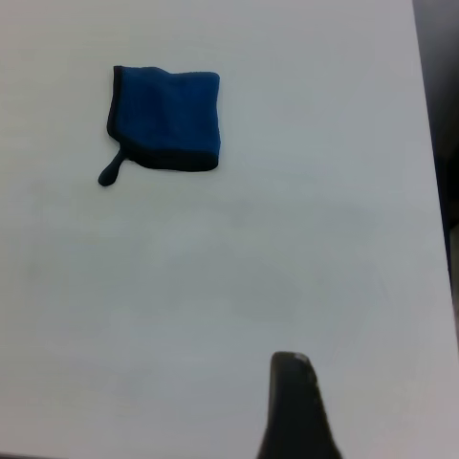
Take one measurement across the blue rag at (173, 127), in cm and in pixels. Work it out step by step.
Physical size ≈ 11.1 cm
Edges: (107, 126), (218, 129)
Size in the image = sqrt((218 - 107)^2 + (129 - 126)^2) = 111 px
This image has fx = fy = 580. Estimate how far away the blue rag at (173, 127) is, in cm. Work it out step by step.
Depth = focal length * physical size / size in the image = 580 * 11.1 / 111 = 58.0 cm
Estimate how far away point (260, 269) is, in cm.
51.6
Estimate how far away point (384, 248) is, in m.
0.53
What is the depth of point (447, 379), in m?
0.47
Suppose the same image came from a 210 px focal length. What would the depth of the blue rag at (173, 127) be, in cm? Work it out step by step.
Depth = focal length * physical size / size in the image = 210 * 11.1 / 111 = 21.0 cm
